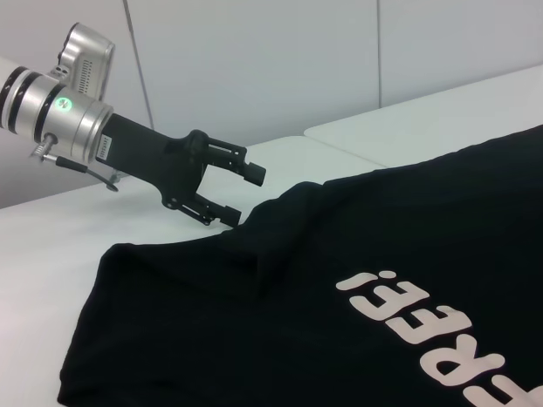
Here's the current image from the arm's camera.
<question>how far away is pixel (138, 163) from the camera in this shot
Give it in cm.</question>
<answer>50.3 cm.</answer>
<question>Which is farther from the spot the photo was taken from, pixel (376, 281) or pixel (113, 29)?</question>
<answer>Pixel (113, 29).</answer>
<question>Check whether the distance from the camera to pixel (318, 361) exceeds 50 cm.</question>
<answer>No.</answer>
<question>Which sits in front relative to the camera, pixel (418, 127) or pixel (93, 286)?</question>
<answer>Pixel (93, 286).</answer>
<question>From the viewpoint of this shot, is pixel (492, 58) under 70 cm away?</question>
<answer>No.</answer>
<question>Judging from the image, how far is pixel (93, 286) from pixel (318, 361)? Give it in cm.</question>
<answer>21.8 cm.</answer>
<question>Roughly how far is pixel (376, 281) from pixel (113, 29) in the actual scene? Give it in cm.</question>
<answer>52.2 cm.</answer>
